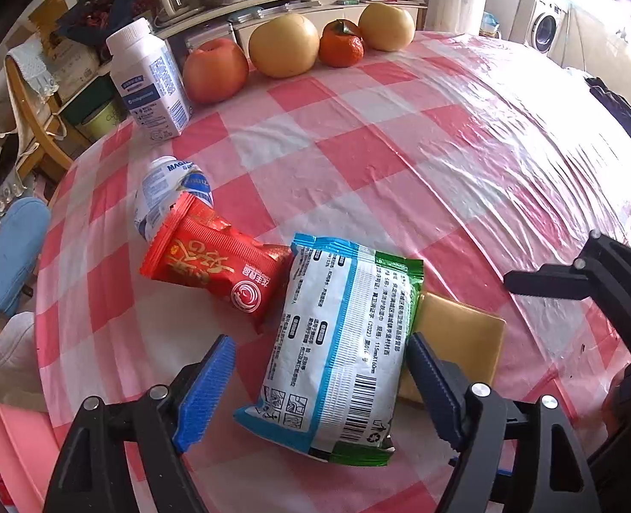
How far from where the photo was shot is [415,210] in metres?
0.158

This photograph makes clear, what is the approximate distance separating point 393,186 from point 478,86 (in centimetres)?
23.9

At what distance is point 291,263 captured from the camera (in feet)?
0.453

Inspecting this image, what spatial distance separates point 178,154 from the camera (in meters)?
0.206

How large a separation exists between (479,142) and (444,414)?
22.1 cm

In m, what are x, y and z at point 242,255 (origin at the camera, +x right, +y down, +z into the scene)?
(-0.036, -0.001, 0.127)

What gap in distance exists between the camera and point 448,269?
140 mm

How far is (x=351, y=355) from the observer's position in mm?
99

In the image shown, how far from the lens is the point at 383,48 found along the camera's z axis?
10.49 inches

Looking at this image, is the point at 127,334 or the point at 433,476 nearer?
the point at 433,476

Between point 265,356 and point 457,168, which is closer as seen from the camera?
point 265,356

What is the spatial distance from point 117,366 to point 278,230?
0.146 meters

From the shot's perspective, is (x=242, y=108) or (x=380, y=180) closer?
(x=380, y=180)

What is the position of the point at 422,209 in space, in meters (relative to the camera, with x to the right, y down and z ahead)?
(0.069, -0.031, 0.159)

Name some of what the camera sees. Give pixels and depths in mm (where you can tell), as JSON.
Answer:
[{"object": "flat gold plastic tray", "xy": [458, 328], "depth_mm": 115}, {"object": "upright white bottle", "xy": [148, 80], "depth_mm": 155}, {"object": "apple", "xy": [214, 69], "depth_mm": 198}, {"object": "crushed white-and-blue carton", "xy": [167, 191], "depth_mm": 150}, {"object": "pink bin", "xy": [13, 448]}, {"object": "crumpled red cup", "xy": [223, 272], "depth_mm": 121}]

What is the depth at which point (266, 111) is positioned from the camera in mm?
218

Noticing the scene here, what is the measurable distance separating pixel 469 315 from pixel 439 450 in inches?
2.92

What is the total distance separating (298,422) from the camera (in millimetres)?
86
